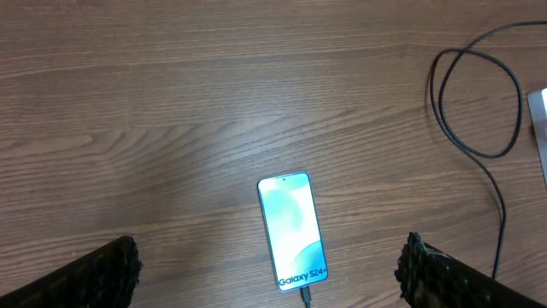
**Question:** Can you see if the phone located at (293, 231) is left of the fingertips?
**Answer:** no

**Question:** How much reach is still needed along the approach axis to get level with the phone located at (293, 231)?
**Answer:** 0.233 m

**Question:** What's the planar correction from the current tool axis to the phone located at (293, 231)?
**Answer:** 0.028 m to the right, 0.197 m down

